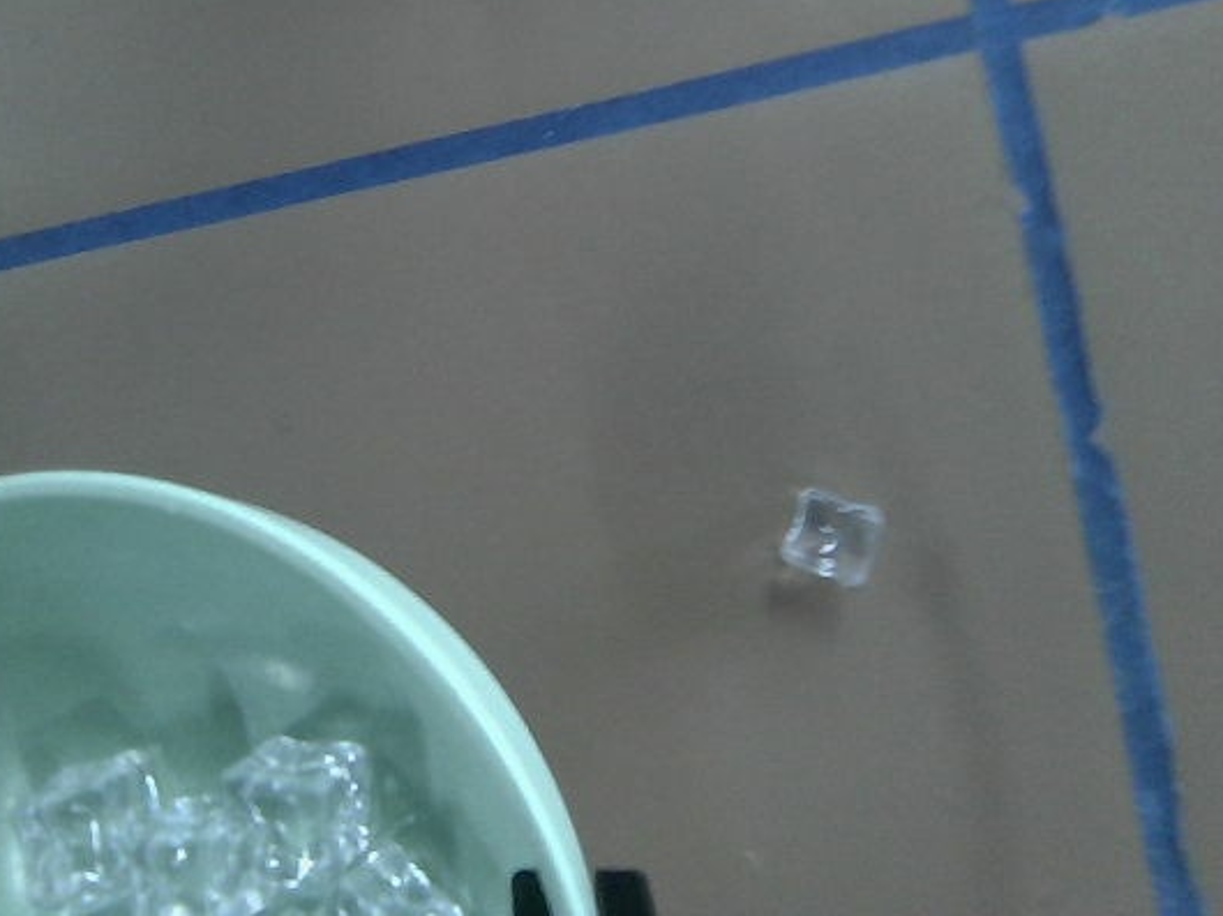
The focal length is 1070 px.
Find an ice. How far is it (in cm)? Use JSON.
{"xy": [834, 541], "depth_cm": 26.4}
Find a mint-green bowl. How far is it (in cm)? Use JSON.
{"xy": [21, 626], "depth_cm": 18.5}
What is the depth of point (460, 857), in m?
0.182
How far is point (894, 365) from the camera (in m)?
0.265
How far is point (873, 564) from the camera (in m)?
0.261
